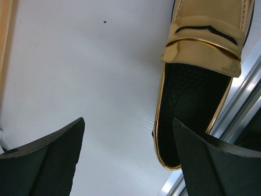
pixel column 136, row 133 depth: 28.4 centimetres
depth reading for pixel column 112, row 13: 25.5 centimetres
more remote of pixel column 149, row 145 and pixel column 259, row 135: pixel column 149, row 145
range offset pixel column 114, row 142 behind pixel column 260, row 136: 9.1 centimetres
